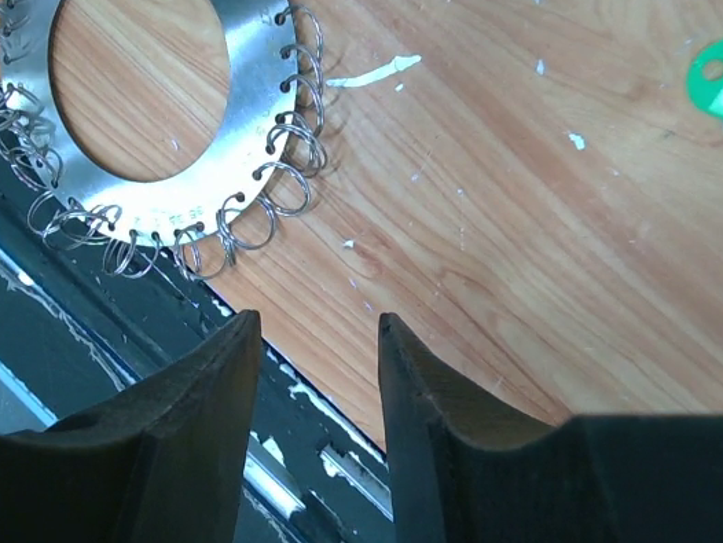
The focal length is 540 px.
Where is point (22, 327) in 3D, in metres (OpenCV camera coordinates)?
(-0.168, 0.028, 0.257)

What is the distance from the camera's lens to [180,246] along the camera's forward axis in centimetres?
22.3

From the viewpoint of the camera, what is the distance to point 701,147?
165 mm

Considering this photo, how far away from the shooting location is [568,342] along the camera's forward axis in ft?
0.631

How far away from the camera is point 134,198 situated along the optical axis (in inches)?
8.70

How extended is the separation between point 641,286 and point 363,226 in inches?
3.82

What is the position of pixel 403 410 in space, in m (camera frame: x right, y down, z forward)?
(0.007, 0.023, 0.092)

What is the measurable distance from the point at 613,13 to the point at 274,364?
0.580 ft

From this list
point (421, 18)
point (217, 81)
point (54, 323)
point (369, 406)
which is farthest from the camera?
point (54, 323)

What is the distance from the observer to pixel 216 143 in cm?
20.4

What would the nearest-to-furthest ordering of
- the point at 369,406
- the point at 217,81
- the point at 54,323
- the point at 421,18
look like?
1. the point at 421,18
2. the point at 217,81
3. the point at 369,406
4. the point at 54,323

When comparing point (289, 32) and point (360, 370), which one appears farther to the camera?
point (360, 370)

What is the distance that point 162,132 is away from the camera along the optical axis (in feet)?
0.696

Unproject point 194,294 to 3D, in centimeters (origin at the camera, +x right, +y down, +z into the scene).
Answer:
(-7.3, 1.0, 23.0)

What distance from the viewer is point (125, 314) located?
0.797 ft

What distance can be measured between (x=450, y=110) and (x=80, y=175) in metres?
0.158

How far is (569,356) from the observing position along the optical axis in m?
0.194

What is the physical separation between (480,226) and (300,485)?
14.2 cm

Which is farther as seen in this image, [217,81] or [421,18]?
[217,81]

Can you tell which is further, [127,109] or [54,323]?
[54,323]

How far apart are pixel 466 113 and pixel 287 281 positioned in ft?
0.307

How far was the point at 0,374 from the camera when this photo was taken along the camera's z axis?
0.887 ft

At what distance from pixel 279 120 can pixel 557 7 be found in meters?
0.098
